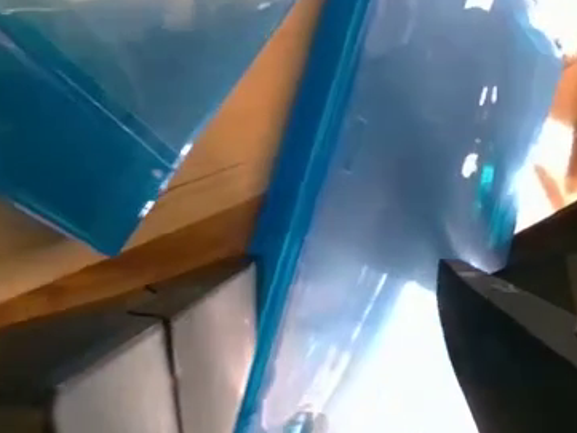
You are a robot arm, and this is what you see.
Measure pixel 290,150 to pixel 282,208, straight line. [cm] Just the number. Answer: 1.2
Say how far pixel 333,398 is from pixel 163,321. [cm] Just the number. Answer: 8.3
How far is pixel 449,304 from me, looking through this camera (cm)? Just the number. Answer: 9.8
